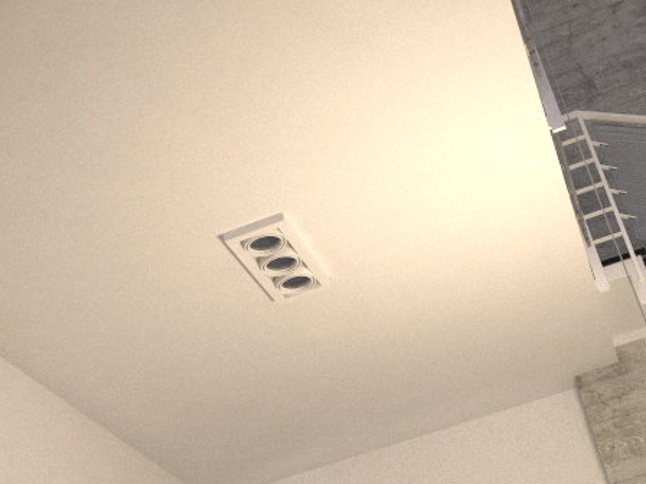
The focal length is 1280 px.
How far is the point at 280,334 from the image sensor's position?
585 centimetres

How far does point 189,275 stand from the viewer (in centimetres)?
522

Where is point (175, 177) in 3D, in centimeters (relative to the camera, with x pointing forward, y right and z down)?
(461, -54, -23)

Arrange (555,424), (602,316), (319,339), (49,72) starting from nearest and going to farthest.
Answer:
(49,72) < (319,339) < (602,316) < (555,424)

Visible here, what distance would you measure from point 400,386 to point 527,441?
0.93m

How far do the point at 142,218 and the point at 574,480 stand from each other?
3.27 metres

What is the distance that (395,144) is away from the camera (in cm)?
473

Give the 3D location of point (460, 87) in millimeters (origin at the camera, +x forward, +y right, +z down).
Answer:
(4517, 478, -540)

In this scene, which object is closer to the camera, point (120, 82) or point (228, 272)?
point (120, 82)

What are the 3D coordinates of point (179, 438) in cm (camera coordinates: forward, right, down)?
(663, -75, 103)

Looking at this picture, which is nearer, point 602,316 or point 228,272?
point 228,272

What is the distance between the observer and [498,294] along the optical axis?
5.96 meters

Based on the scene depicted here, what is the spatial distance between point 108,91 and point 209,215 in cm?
89

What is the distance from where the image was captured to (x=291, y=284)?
17.8 feet

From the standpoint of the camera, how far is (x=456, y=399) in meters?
6.95

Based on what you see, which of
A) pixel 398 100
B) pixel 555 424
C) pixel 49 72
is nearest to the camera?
pixel 49 72

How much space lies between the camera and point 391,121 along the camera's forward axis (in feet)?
15.1

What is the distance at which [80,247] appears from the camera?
4.86 metres

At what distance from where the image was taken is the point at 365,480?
23.9ft

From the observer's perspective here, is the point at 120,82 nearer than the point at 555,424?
Yes

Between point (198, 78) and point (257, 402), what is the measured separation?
2652mm

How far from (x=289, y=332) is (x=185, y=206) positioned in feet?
4.10

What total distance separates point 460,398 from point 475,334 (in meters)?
0.76
